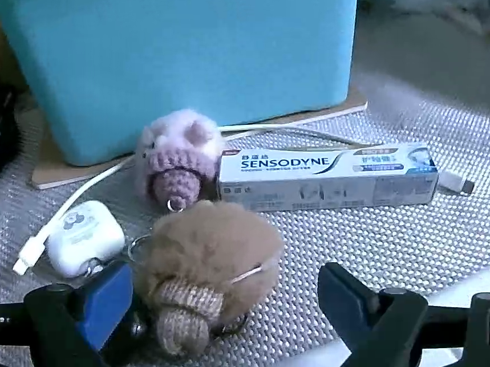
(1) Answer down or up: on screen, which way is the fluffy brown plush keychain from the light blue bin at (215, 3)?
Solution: down
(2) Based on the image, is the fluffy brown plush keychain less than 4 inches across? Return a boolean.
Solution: true
